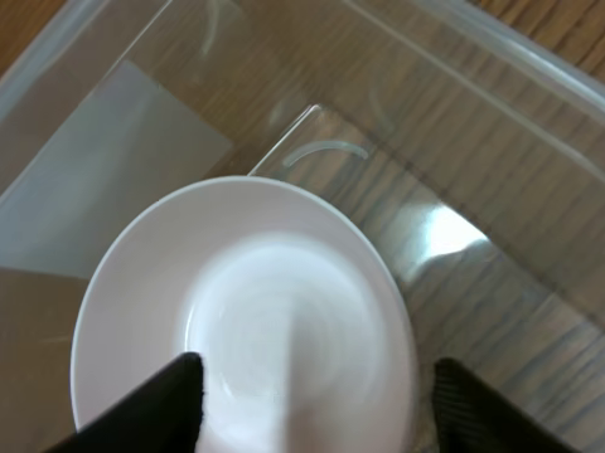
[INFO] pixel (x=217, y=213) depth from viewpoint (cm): 15
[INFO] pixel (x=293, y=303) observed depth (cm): 16
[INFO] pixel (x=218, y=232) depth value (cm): 16
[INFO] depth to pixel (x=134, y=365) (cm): 15
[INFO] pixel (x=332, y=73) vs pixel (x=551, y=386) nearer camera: pixel (x=551, y=386)
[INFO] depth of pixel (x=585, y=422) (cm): 14
